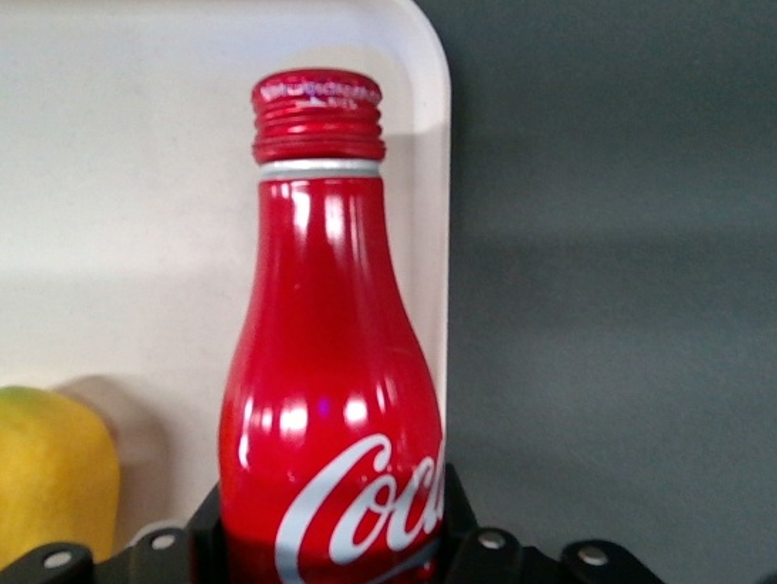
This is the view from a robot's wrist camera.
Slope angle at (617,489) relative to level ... 0°
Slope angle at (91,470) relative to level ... 83°
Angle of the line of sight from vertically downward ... 8°
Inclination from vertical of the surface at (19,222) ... 89°
